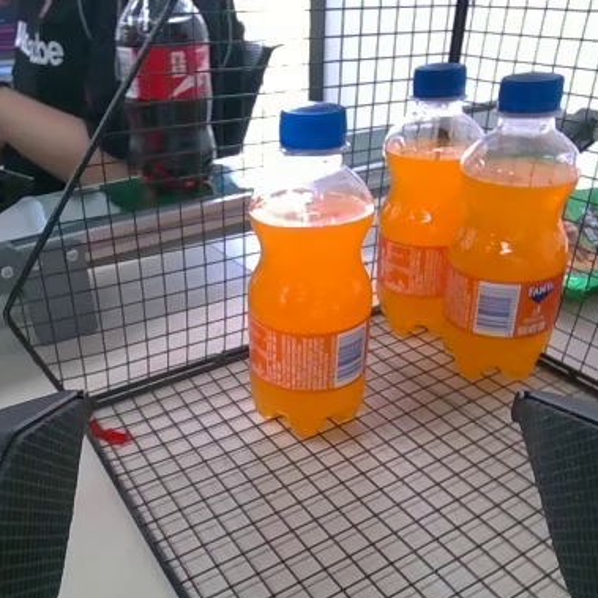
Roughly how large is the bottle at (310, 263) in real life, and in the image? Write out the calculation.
Actual span ≈ 15.9 cm
Opposite edges: (307, 436), (313, 105)
Span in the image = sqrt((313 - 307)^2 + (436 - 105)^2) = 331 px
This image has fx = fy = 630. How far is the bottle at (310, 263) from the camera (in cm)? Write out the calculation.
Distance = focal length * actual span / span in the image = 630 * 15.9 / 331 = 30.3 cm
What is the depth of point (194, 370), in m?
0.388
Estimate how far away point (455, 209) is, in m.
0.359
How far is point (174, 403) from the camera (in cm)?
36.5
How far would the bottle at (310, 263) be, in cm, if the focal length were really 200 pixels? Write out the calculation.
Distance = focal length * actual span / span in the image = 200 * 15.9 / 331 = 9.6 cm
